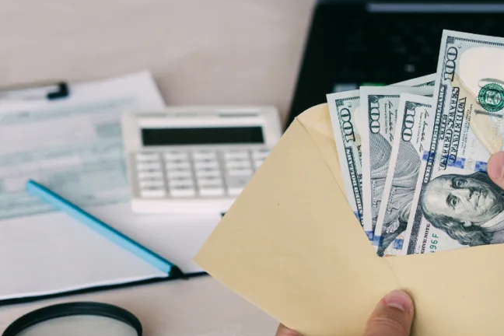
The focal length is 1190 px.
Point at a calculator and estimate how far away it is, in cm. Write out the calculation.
Pixel: (195, 156)
Opposite edges: (128, 173), (281, 132)
Apparent size = sqrt((281 - 128)**2 + (173 - 132)**2) = 158 px
Actual size ~ 10.5 cm
Depth = focal length * actual size / apparent size = 1190 * 10.5 / 158 = 79.1 cm
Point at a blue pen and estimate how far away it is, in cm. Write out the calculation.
Pixel: (103, 228)
Opposite edges: (26, 185), (184, 275)
Apparent size = sqrt((184 - 26)**2 + (275 - 185)**2) = 182 px
Actual size ~ 11.3 cm
Depth = focal length * actual size / apparent size = 1190 * 11.3 / 182 = 73.9 cm
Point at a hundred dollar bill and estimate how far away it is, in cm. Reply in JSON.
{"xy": [477, 131], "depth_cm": 65.5}
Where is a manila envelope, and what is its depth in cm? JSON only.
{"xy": [348, 276], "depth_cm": 64.0}
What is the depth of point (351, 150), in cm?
64.9
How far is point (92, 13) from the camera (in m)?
0.982
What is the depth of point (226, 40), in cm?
95.3
